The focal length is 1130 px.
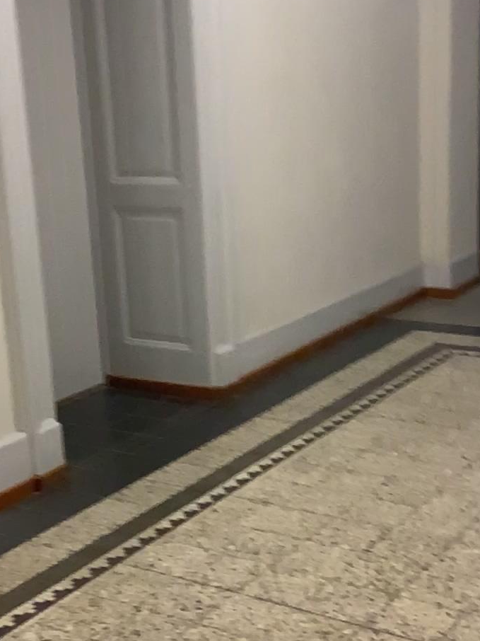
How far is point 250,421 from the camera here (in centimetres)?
460

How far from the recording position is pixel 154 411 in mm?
4841

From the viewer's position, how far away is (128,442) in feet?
14.6

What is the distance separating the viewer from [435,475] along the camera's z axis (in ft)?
13.0

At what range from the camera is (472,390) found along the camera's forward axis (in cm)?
485

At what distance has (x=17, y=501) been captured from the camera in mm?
3916

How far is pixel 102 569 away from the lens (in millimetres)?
3330

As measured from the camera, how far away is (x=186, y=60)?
15.6ft

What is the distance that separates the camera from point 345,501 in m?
3.76
